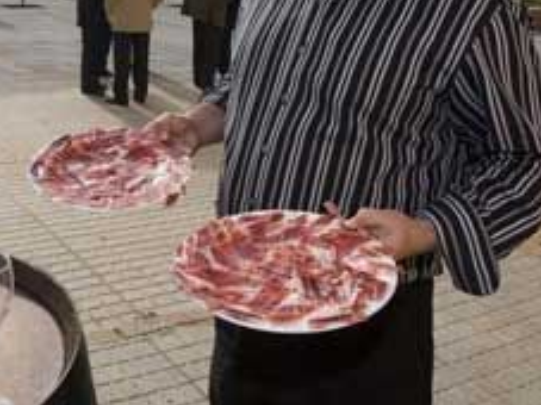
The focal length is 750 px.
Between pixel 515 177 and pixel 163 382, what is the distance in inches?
89.7

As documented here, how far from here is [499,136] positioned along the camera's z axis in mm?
1738

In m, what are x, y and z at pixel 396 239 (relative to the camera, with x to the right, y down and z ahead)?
(0.24, 0.07, 1.58)

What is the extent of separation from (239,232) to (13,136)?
6.07m

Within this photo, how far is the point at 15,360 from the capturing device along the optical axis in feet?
5.26

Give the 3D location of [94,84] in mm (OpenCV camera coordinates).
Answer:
(-2258, -1511, 9414)

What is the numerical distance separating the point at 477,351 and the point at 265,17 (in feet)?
8.75

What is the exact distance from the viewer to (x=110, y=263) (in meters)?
4.75

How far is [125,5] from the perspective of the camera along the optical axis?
8.46 m

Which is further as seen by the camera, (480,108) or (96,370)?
(96,370)

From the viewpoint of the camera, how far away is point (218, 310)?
4.87 ft

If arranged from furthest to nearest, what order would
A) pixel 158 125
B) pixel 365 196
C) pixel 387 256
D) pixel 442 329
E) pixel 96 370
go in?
pixel 442 329 > pixel 96 370 > pixel 158 125 > pixel 365 196 > pixel 387 256

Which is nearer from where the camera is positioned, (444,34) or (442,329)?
(444,34)

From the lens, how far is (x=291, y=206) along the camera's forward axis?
1.95 metres

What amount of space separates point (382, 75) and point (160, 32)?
622 inches

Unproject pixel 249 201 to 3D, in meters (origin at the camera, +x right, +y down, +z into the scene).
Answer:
(-0.06, -0.01, 2.07)

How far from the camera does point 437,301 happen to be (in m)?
4.65

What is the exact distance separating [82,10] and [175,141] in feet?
24.6

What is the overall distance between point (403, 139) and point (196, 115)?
76 cm

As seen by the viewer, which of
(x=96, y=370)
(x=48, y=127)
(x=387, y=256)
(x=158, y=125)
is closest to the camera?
(x=387, y=256)

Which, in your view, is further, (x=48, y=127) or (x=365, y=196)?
(x=48, y=127)

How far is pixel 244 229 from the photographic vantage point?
177cm

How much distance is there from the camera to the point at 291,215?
1.76 meters
